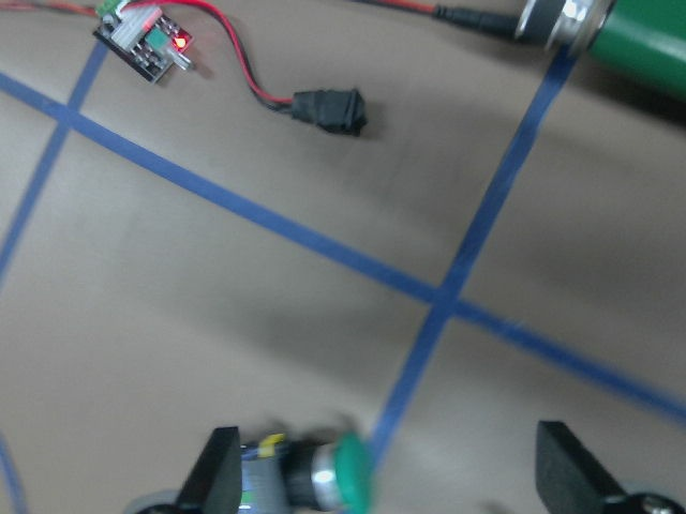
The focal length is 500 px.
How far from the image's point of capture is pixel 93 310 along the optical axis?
0.281 m

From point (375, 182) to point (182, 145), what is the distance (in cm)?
10.7

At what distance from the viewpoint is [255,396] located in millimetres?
268

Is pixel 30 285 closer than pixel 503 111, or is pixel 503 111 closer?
pixel 503 111

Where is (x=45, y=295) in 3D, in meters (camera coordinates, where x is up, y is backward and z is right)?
(-0.021, -0.285, -0.175)

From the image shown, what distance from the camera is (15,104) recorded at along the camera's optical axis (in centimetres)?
28.6

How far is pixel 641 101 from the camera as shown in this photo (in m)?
0.232

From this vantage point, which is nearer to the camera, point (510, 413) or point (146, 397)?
point (510, 413)

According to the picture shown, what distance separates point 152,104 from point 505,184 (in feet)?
0.626

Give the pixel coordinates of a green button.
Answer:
[332,481]

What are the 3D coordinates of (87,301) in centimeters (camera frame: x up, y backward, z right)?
(-2.4, -28.1, -14.9)

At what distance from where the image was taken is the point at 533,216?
0.789 feet

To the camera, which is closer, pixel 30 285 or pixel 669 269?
pixel 669 269

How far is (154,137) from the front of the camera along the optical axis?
27.3cm

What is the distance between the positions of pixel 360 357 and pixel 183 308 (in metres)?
0.100

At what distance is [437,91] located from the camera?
0.247 m

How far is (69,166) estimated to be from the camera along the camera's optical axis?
28.0 cm

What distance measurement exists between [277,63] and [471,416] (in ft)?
0.675
